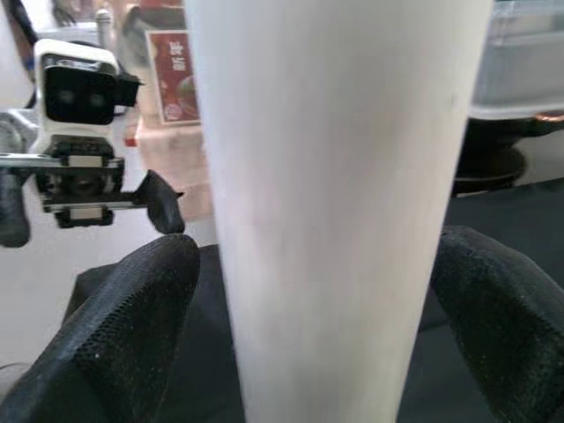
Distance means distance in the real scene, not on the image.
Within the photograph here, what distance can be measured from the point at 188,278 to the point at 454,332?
0.06m

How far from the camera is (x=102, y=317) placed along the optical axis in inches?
2.40

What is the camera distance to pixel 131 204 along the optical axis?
27.4 centimetres

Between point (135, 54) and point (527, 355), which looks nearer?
point (527, 355)

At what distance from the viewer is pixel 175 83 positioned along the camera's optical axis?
63.6 cm

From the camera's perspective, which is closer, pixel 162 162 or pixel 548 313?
pixel 548 313

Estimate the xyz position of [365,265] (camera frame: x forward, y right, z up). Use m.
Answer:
(0.062, 0.014, -0.010)

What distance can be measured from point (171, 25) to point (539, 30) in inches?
21.96

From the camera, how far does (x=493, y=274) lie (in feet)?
0.24

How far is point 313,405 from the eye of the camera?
7.8cm

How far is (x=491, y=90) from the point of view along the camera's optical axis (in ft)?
1.76

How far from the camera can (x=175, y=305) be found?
79mm

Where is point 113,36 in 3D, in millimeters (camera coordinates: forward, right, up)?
(644, -307, 310)

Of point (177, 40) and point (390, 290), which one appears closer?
point (390, 290)

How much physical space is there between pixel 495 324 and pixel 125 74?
10.43 inches

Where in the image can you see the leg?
[335, 203]

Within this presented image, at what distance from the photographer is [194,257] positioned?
0.306ft

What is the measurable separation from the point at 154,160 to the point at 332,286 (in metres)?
0.65
